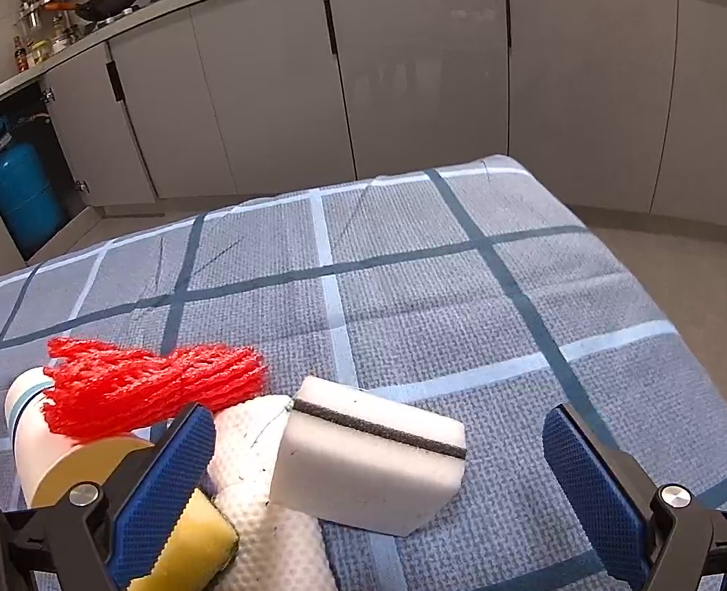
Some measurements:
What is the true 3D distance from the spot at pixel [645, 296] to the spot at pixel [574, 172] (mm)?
roughly 906 mm
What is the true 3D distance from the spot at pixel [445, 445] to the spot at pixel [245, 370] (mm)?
roughly 106 mm
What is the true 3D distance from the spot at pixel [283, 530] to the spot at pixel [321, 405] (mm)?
roughly 59 mm
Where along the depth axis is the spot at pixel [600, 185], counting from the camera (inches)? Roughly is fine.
Looks like 39 in.
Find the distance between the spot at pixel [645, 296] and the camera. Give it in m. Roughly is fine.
Depth: 0.23 m.
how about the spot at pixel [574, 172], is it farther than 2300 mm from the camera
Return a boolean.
false
